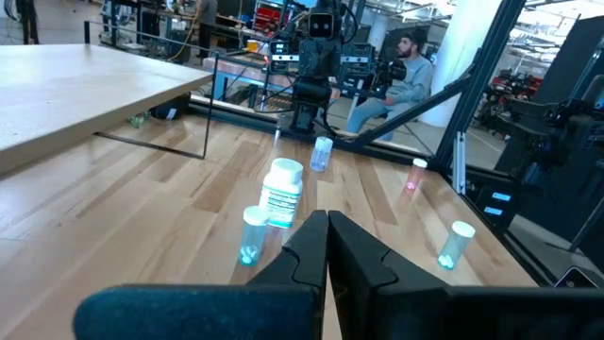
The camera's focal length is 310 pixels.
[request] Along the image's horizontal axis, which side of the jaws does the white bottle at pixel (281, 188) fall on?
[reply] left
[request] Which lateral direction decreases the gripper's distance from the ribbed white cap at pixel (286, 168)?
[reply] left
[request] Looking at this image, if the gripper moves 100 mm forward, will the fingertips travel beyond the white bottle at pixel (281, 188)? (yes/no)
[reply] no
